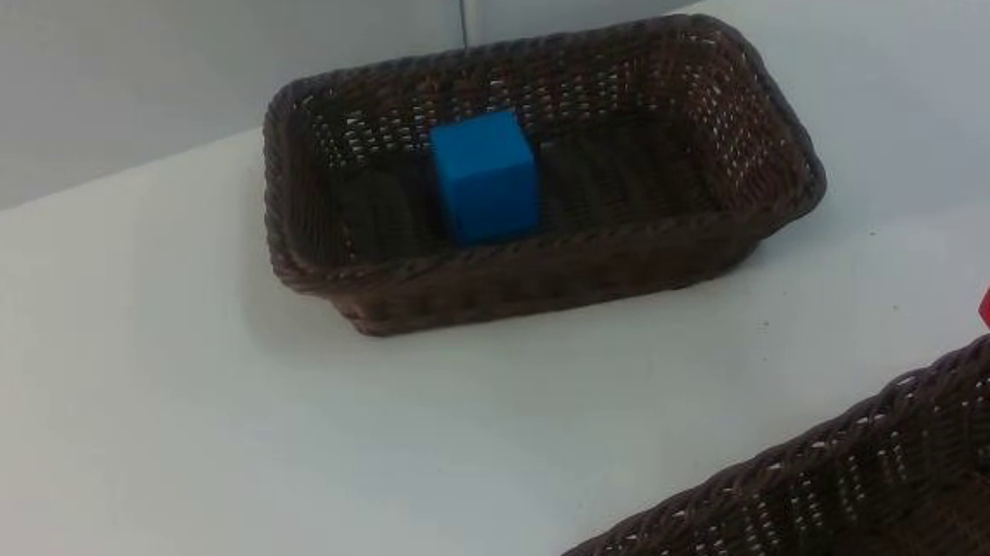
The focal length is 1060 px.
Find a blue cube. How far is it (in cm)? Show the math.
Pixel: (488, 176)
Endpoints: (440, 189), (536, 169)
Size in pixels = sqrt((536 - 440)**2 + (189 - 169)**2) = 98 px
Physical size ~ 5.5 cm
Depth = focal length * physical size / size in pixels = 1060 * 5.5 / 98 = 59.5 cm
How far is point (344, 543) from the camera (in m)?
0.513
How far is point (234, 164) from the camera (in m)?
0.723
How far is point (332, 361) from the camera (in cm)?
59.3
